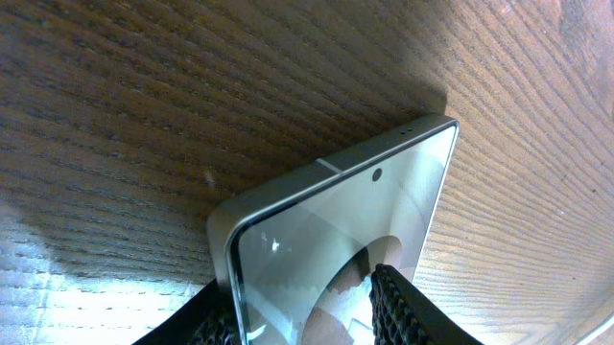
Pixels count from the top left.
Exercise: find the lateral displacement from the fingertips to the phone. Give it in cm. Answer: right 0.7 cm
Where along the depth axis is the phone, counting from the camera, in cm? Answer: 8.0 cm
